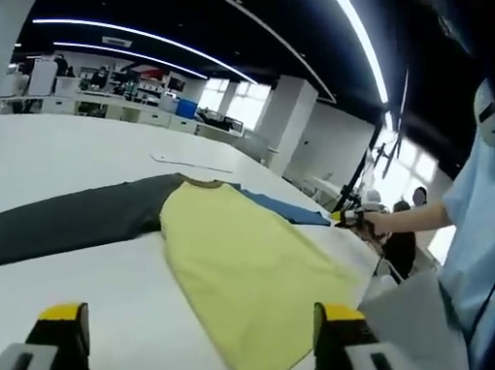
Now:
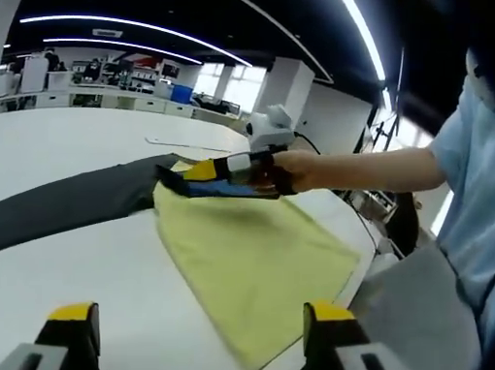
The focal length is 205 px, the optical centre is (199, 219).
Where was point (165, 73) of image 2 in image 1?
[171, 86]
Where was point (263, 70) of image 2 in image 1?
[267, 87]
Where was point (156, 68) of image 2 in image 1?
[163, 80]
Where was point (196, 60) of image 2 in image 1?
[202, 75]
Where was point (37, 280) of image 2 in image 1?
[43, 300]
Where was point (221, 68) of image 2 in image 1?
[226, 84]
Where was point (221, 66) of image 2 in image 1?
[226, 82]
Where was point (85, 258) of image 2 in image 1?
[93, 280]
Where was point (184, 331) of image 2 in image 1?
[190, 356]
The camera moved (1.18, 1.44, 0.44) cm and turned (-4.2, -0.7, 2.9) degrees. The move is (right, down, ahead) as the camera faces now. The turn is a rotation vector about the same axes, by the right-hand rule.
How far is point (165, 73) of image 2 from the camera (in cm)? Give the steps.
In image 1: (171, 86)
Lens distortion: too large to triangulate
Estimated depth ≈ 400.5 cm
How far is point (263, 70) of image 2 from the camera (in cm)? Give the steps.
In image 1: (267, 87)
Lens distortion: too large to triangulate
Estimated depth ≈ 441.9 cm
